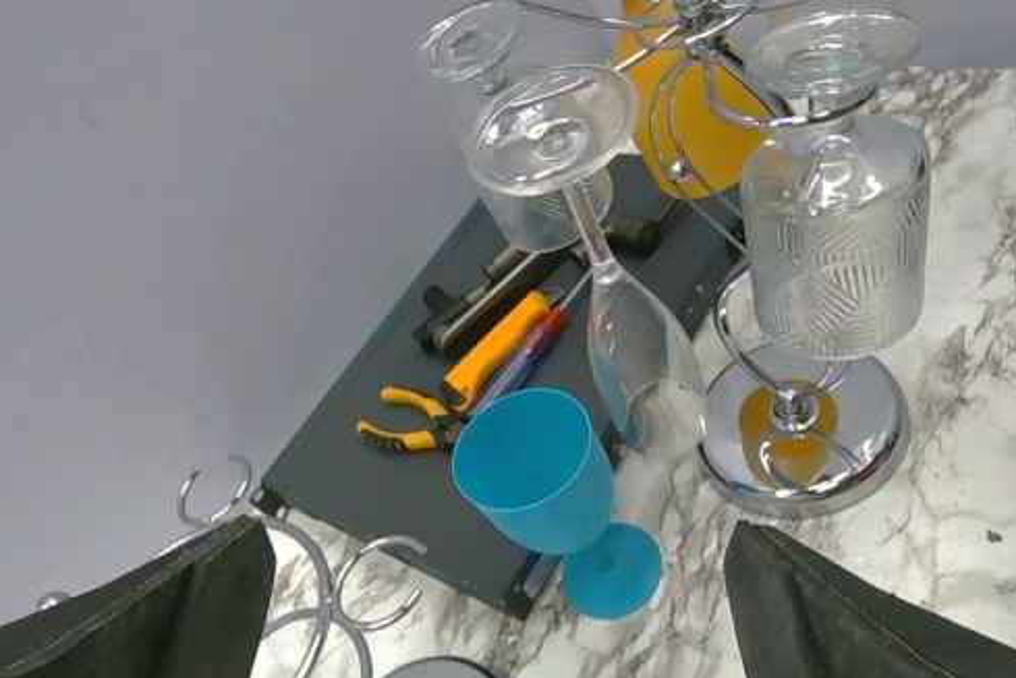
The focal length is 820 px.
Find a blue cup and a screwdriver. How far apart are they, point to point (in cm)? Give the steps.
Blue cup: at (533, 471), depth ≈ 51.4 cm
Screwdriver: at (519, 368), depth ≈ 65.5 cm
Offset in the image plane ≈ 7.9 cm
Depth offset = 65.5 - 51.4 = 14.1 cm
Straight-line distance = √(offset in the image plane² + depth offset²) = √(7.9² + 14.1²) = 16.2 cm
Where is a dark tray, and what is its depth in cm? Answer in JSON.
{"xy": [368, 492], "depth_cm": 66.4}
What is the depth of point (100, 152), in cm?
58.9
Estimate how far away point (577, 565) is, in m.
0.593
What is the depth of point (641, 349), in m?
0.405
